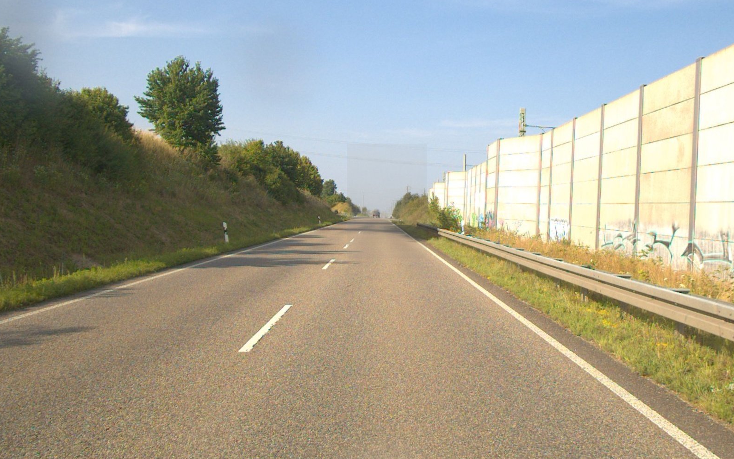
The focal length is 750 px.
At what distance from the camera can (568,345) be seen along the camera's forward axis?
29.2 ft

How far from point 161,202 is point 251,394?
107ft

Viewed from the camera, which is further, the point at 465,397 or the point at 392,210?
the point at 392,210

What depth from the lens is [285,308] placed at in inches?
478

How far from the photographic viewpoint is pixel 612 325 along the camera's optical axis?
32.7 feet

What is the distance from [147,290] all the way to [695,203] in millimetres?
15521

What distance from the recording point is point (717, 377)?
267 inches

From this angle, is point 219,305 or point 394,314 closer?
point 394,314

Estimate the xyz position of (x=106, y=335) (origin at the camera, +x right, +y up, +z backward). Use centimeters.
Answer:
(-326, -126, -954)

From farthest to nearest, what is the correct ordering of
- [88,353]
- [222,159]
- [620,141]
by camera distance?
[222,159]
[620,141]
[88,353]

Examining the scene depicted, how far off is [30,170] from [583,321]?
73.6 ft

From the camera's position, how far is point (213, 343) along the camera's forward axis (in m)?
8.97

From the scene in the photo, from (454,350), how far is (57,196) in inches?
830

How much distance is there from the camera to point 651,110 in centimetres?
2563

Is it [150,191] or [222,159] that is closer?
[150,191]

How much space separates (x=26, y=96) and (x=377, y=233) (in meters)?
17.5

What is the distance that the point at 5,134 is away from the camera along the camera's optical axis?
26120 mm

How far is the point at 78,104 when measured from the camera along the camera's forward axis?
109 feet

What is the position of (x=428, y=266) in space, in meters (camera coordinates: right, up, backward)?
(1.88, -1.07, -22.63)

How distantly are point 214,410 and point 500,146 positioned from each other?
44747mm

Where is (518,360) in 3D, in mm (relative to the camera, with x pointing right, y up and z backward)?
(1609, -1331, -7933)

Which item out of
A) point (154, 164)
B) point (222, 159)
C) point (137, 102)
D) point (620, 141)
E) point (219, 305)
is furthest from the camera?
point (222, 159)

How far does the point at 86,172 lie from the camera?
30045 mm
